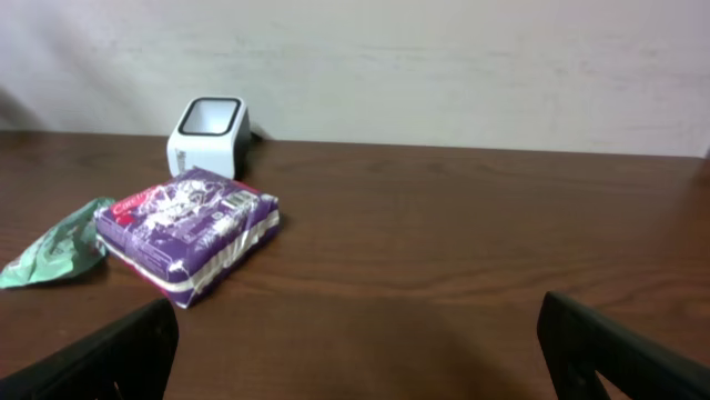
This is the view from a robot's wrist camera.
jaw tip to the teal packet distance ... 32.0 centimetres
